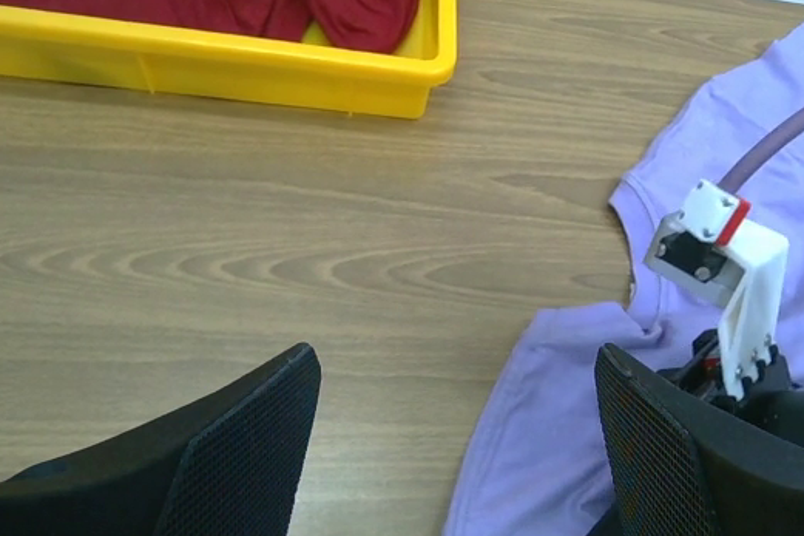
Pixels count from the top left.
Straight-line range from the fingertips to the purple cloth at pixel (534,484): 21.0 cm.
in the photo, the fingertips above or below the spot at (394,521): Above.
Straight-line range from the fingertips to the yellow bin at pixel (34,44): 35.3 cm.
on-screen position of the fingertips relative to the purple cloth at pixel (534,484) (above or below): Above.
